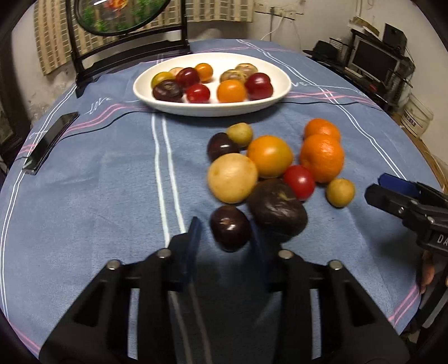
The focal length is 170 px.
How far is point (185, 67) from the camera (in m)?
0.296
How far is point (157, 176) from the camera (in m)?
0.150
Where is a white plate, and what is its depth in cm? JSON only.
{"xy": [221, 62], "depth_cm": 30.8}
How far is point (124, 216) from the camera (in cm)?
12.6
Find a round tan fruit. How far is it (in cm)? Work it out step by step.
Position in the image: (232, 177)
Endpoints: (218, 199), (244, 156)
Apparent size = sqrt((244 - 218)^2 + (199 - 156)^2) = 50 px
Actual size ≈ 3.7 cm
Distance from the camera = focal length * actual size / apparent size = 170 * 3.7 / 50 = 12.6 cm
